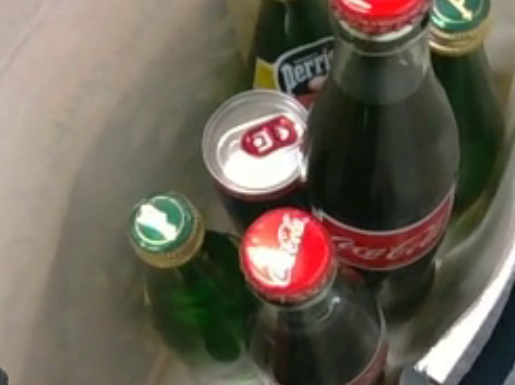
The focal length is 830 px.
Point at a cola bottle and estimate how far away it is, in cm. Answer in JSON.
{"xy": [382, 139], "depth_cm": 27.0}
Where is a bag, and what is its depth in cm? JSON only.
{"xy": [70, 103], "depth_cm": 33.3}
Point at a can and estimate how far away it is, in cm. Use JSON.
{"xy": [256, 130], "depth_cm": 37.4}
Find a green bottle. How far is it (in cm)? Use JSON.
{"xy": [459, 9], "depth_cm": 31.4}
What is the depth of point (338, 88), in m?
0.26
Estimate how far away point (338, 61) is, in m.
0.25
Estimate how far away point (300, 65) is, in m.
0.38
